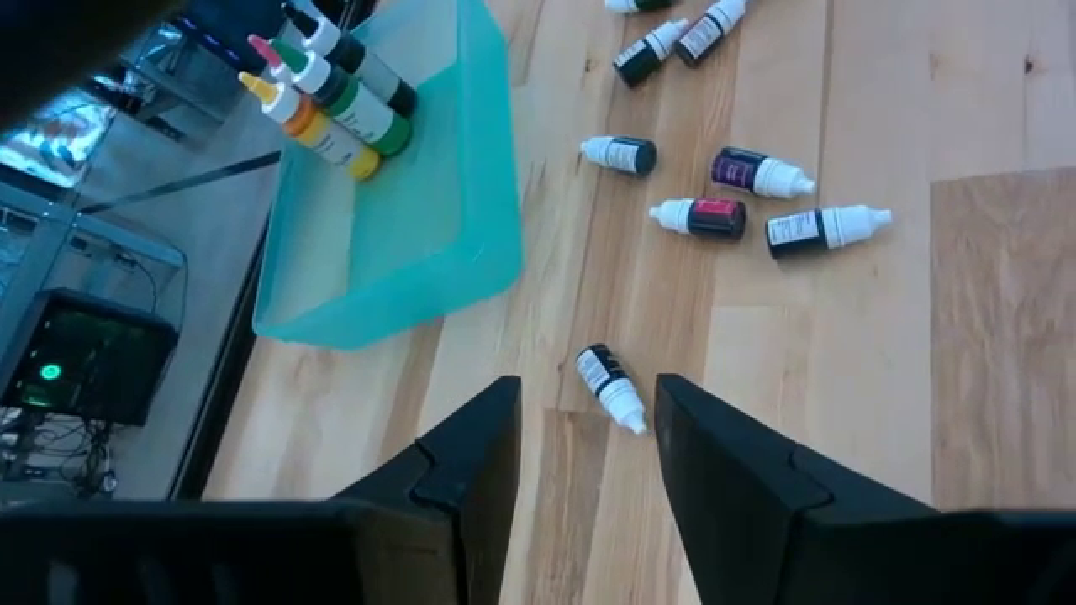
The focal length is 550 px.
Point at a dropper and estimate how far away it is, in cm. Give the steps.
Position in the image: (609, 385)
Edges: (585, 350), (643, 430)
Apparent size = sqrt((643 - 585)**2 + (430 - 350)**2) = 99 px
Actual size ~ 4.7 cm
Distance = focal length * actual size / apparent size = 550 * 4.7 / 99 = 26.1 cm
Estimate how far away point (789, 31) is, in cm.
29.2
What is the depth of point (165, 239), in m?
2.912
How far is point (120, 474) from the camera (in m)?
2.327
